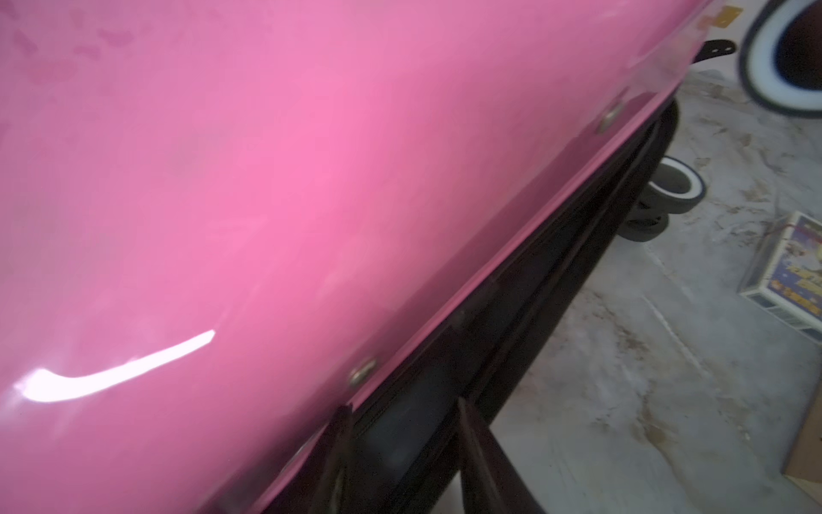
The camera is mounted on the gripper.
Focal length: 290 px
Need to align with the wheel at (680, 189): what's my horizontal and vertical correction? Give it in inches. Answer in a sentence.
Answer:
That's 9.3 inches right and 0.9 inches up.
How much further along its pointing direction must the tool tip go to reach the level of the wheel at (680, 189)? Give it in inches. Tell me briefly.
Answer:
About 7.3 inches, forward only.
